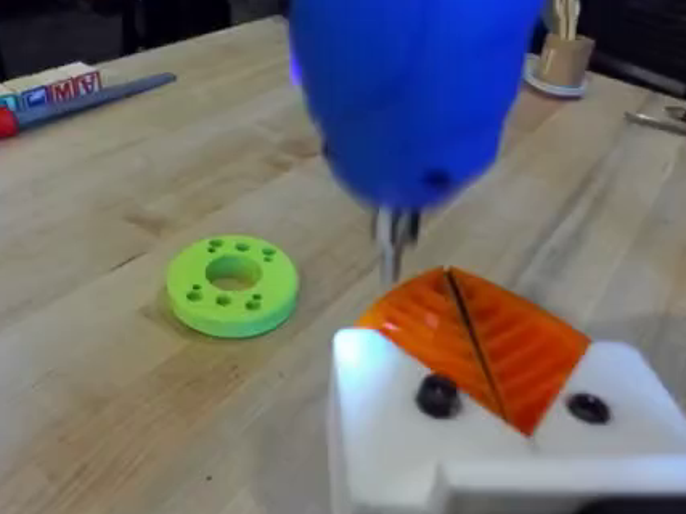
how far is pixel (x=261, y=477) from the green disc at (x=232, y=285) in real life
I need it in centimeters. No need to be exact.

About 15 centimeters, straight-line.

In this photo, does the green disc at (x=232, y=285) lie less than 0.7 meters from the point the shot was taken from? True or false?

true

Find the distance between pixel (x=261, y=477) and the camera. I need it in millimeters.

The camera is 302 millimeters from pixel (x=261, y=477).

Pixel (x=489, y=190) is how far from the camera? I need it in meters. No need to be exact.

Somewhere near 0.57 meters.

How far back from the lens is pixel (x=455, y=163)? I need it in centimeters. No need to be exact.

Somewhere near 11 centimeters.

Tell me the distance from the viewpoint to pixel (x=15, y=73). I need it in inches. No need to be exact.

Somewhere near 104 inches.

